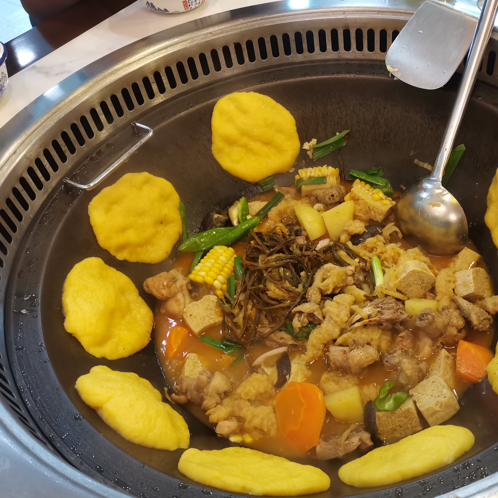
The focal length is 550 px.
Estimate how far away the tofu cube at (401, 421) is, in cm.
56.9
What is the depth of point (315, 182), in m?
0.796
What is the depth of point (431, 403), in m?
0.558
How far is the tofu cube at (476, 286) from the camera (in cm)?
66.0
